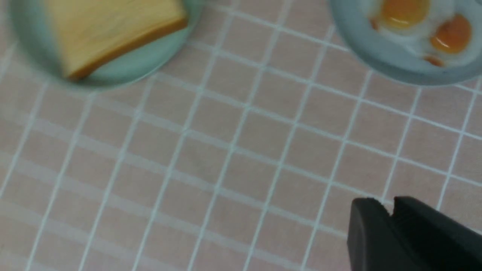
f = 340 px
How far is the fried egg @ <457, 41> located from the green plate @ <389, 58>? Approximately 6.2 centimetres
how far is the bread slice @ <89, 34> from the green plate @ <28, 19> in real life Approximately 7.4 centimetres
